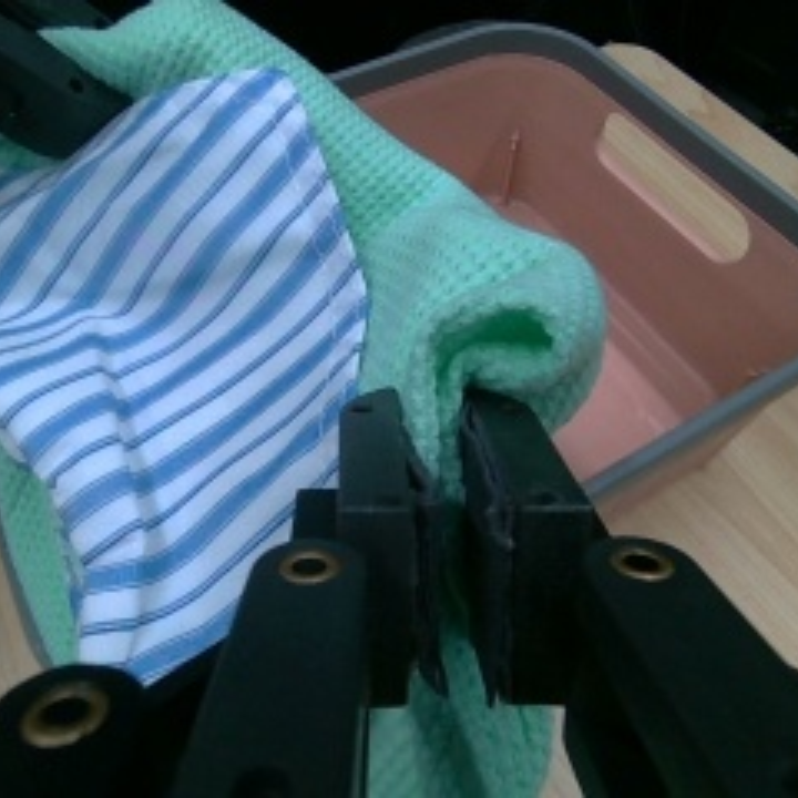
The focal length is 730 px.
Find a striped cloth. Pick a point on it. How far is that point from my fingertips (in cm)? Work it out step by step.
Where the fingertips would meet: pixel (425, 440), depth: about 11.2 cm
Striped cloth: pixel (128, 304), depth: about 14.8 cm
Forward = object depth - fingertip depth = 14.8 - 11.2 = 3.6 cm
Right of the fingertips: about -5.8 cm
Down from the fingertips: about -2.6 cm
Straight-line distance = sqrt(forward^2 + right^2 + down^2) = sqrt(3.6^2 + (-5.8)^2 + (-2.6)^2) = 7.3 cm
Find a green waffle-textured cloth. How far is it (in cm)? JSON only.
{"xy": [483, 290], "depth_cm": 9.6}
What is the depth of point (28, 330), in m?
0.14
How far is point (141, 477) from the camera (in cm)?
12.4
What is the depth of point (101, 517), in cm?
11.9
